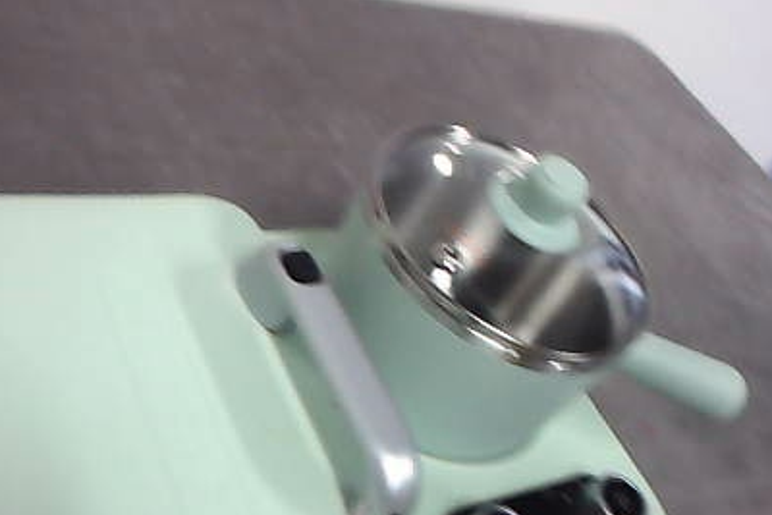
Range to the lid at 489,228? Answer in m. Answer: ~0.417 meters
